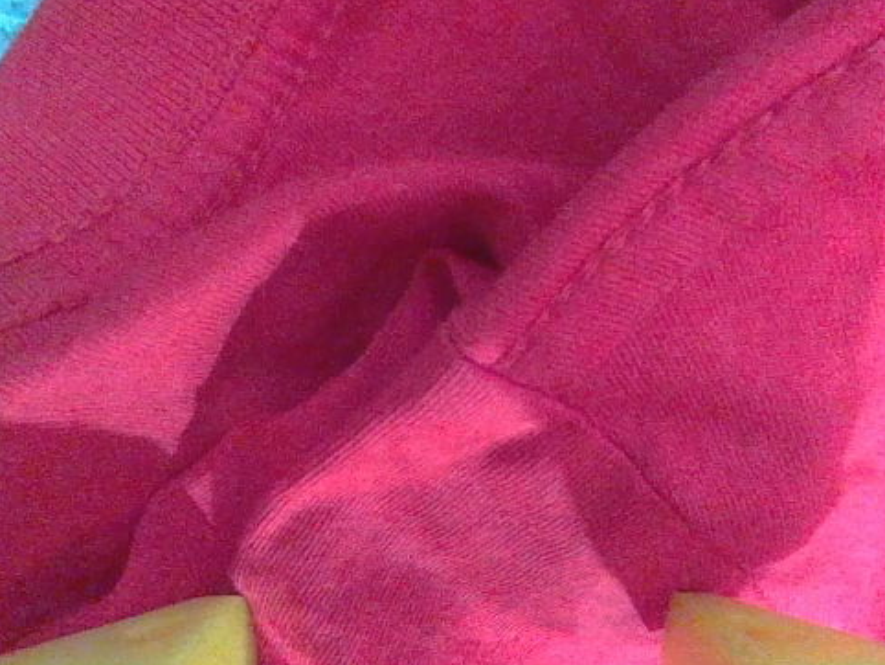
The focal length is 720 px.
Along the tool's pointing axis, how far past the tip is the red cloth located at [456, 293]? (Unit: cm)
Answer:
1.1
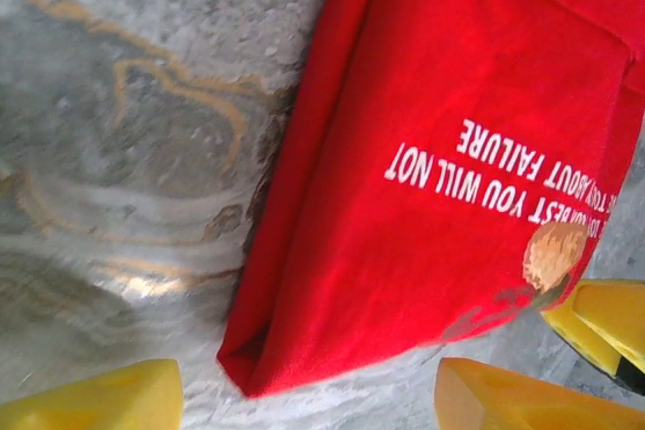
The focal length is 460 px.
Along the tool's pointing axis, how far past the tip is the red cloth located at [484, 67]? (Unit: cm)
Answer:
5.2
